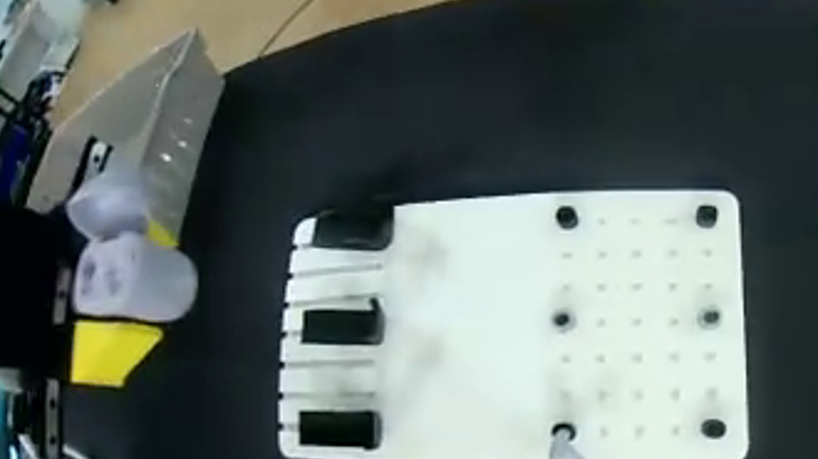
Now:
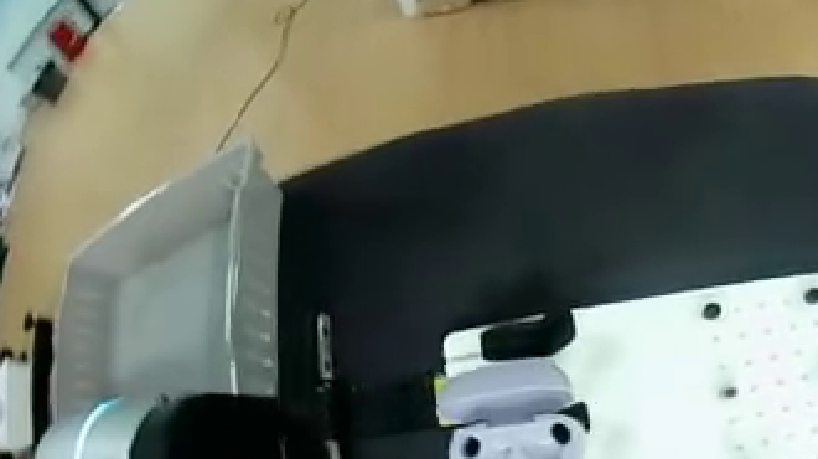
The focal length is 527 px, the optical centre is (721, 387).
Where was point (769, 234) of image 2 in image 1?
[673, 141]
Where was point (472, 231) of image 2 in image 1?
[359, 120]
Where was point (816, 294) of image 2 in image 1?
[711, 214]
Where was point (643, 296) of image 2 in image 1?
[498, 194]
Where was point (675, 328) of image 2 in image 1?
[517, 234]
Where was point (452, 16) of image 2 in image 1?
out of view
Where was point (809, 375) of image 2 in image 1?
[681, 319]
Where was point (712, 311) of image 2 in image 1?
[566, 218]
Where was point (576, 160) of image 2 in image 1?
[479, 51]
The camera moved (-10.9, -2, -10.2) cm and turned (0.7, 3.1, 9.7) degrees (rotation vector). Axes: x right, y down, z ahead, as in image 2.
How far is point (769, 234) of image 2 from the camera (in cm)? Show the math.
Match in image 1: (673, 141)
Lens distortion: too large to triangulate
Depth: about 40.3 cm
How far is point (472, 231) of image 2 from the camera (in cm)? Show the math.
Match in image 1: (359, 120)
Lens distortion: too large to triangulate
Depth: about 36.2 cm
